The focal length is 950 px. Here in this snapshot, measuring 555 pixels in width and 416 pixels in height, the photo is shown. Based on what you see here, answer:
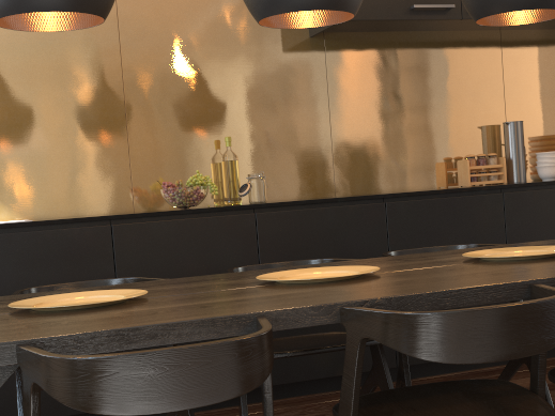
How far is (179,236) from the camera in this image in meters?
4.09

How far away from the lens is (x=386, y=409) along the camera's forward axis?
86.9 inches

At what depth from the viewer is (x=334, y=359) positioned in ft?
14.1

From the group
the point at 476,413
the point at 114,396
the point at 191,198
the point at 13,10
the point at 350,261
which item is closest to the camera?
the point at 114,396

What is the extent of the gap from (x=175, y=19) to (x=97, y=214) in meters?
1.05

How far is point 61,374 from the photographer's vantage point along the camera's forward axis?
1.70 metres

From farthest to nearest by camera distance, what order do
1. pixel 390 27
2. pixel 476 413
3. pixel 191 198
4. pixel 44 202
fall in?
pixel 390 27 → pixel 44 202 → pixel 191 198 → pixel 476 413

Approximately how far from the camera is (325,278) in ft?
8.30

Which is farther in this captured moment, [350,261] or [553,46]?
[553,46]

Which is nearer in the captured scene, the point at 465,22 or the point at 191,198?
the point at 191,198

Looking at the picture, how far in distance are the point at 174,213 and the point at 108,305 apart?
1.67m

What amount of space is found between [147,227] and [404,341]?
2280 millimetres

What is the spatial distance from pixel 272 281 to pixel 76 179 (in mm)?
2192

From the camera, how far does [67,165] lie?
4.64 meters

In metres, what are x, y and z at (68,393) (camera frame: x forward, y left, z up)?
(1.70, 0.37, -0.33)

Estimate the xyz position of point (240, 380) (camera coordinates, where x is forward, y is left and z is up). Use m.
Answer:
(1.76, 0.07, -0.32)

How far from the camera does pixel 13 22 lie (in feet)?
8.43

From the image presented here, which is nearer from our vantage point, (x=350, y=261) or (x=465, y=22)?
(x=350, y=261)

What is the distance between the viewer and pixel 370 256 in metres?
4.35

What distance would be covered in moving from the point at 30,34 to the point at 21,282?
1335 mm

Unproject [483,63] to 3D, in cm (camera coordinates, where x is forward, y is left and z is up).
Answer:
(532, -117, 82)

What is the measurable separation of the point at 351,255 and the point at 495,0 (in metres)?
1.78

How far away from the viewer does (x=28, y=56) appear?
15.1ft
